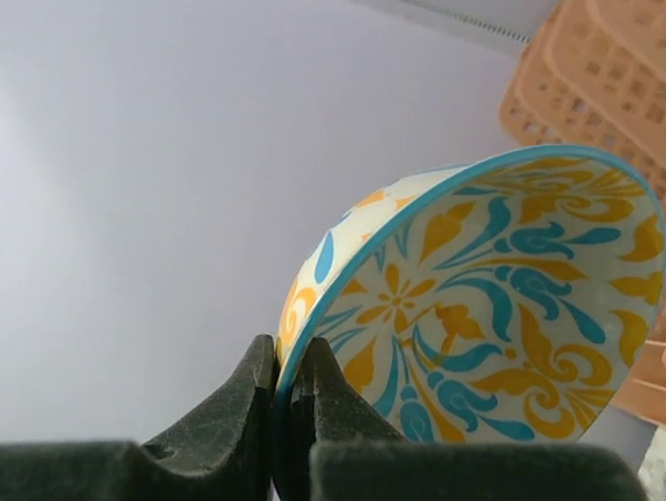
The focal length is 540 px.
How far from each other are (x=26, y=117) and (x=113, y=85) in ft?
0.385

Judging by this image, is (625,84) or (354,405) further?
(625,84)

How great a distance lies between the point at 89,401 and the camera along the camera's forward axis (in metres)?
0.624

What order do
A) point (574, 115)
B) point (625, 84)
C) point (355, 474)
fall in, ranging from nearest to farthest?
point (355, 474)
point (625, 84)
point (574, 115)

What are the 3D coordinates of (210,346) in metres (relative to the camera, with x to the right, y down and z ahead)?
(-0.144, 0.112, 0.622)

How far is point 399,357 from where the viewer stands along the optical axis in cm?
17.9

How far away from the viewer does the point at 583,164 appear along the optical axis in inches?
5.41

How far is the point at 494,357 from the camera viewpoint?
0.186 metres

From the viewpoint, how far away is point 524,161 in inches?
4.94

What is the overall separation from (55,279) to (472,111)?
1.743 feet

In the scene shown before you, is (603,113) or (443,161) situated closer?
(603,113)

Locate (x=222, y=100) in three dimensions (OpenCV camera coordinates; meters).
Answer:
(-0.132, -0.177, 0.646)

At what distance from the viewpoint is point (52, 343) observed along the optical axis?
0.633 metres

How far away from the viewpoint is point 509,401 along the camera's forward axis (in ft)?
0.595

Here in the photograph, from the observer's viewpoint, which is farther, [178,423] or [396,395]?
[396,395]

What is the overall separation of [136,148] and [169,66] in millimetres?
107

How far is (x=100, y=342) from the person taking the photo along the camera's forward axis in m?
0.629

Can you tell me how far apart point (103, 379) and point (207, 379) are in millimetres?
128

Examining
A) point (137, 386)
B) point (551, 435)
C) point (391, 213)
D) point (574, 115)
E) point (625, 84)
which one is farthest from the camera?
point (137, 386)

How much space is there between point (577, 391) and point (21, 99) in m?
0.715

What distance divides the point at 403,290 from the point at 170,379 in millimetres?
515

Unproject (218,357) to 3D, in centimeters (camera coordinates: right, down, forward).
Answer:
(-13.4, 12.5, 62.0)

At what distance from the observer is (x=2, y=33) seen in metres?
0.673
